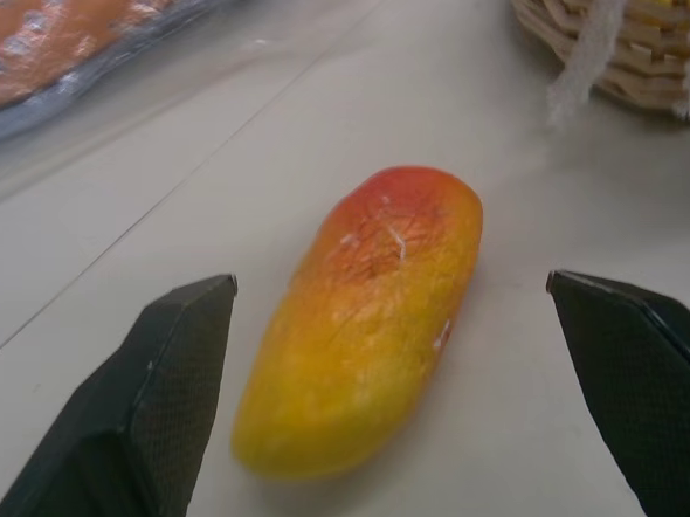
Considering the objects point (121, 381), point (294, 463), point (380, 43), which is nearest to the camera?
point (121, 381)

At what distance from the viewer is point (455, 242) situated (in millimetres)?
144

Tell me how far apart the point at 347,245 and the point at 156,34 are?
250 mm

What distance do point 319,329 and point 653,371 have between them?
8.2 centimetres

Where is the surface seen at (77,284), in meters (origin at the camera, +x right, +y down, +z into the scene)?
(-0.142, 0.014, 0.241)

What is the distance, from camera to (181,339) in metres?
0.070

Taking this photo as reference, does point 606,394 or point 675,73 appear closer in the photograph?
point 606,394

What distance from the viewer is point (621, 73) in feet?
0.623

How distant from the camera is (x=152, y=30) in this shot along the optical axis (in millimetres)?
300

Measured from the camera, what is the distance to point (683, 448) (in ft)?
0.210

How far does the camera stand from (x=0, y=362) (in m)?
0.221

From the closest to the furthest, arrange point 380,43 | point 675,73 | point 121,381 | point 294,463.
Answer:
point 121,381
point 294,463
point 675,73
point 380,43

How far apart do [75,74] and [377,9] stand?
0.693 feet

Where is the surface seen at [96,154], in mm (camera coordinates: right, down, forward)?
(-171, -71, 312)

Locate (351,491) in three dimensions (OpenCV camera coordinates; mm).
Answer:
(2, 75, 147)

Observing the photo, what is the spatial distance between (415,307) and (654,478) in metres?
0.071

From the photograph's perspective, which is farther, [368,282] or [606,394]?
[368,282]

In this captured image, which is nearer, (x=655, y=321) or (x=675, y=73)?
(x=655, y=321)

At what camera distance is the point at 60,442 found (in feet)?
0.180

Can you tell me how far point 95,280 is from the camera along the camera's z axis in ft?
0.789

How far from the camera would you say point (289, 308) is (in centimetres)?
14.4

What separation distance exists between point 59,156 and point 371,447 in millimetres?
314

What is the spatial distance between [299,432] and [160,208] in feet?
0.603
